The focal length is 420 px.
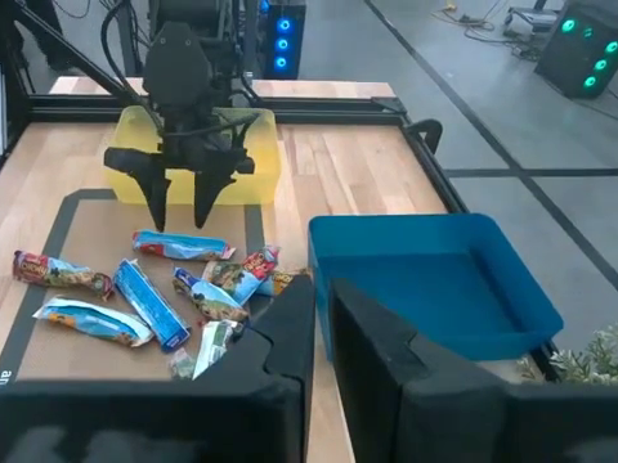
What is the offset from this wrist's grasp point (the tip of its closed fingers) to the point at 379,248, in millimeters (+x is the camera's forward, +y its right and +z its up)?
(479, 95, -6)

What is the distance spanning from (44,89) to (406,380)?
965 millimetres

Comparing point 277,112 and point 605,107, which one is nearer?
point 277,112

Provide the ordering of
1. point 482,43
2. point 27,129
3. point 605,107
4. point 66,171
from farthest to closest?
point 482,43 → point 605,107 → point 27,129 → point 66,171

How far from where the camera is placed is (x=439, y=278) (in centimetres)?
58.1

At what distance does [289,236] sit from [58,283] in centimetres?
30.4

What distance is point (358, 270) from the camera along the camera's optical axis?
573 mm

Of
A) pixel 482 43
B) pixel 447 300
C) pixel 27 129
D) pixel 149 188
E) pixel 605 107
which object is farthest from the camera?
pixel 482 43

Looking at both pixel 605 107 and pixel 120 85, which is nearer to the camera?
pixel 120 85

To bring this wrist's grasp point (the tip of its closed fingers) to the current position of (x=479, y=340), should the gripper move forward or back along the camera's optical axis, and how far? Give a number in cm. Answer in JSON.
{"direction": "forward", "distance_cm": 33.8}

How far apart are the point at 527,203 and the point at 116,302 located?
218.6cm

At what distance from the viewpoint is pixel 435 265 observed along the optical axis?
0.597m

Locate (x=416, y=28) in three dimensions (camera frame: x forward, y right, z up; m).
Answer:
(3.844, 0.969, 1.841)

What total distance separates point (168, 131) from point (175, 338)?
23.1 centimetres

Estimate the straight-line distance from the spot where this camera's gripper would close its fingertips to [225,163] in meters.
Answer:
0.364

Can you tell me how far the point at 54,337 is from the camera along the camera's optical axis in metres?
0.439

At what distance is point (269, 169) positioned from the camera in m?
0.617

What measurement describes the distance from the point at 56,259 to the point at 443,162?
2203mm

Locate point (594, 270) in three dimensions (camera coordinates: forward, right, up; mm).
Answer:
(1913, 1237, -171)

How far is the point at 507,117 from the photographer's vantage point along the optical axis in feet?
9.350

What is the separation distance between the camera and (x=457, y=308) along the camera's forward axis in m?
0.549

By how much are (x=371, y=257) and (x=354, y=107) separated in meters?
0.400

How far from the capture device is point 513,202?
7.195 ft

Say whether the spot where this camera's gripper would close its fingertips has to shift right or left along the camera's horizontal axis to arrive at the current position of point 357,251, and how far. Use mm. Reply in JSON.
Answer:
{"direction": "right", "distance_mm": 64}

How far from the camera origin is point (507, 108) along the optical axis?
2.941 meters

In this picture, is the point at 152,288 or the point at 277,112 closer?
the point at 152,288

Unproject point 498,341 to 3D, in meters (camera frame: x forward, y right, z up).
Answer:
(0.457, 0.199, -0.116)
